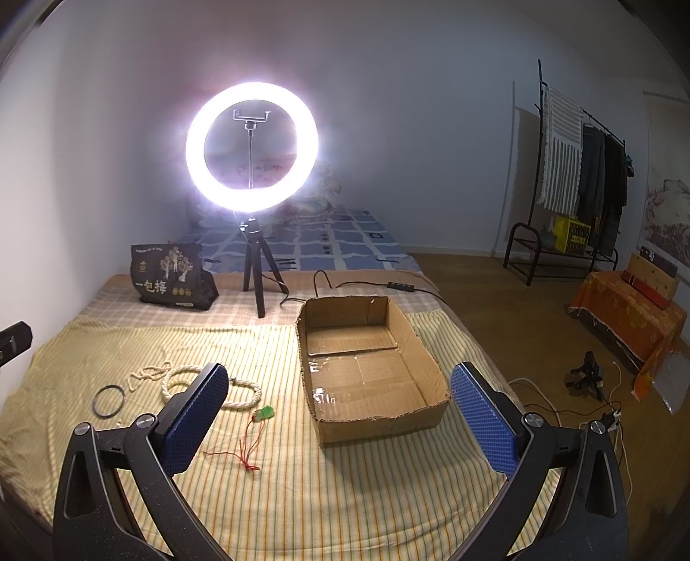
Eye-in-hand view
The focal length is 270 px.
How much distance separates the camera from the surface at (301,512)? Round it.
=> Somewhere near 20 centimeters.
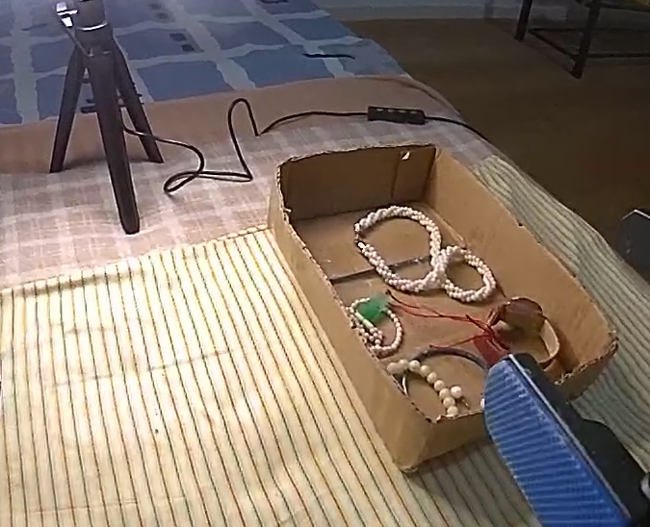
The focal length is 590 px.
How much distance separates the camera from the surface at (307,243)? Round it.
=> Somewhere near 49 centimeters.
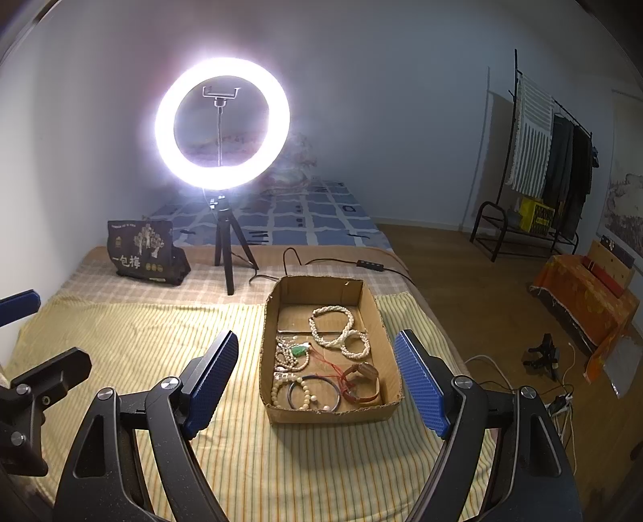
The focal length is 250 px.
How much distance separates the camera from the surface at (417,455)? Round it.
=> Somewhere near 23 centimeters.
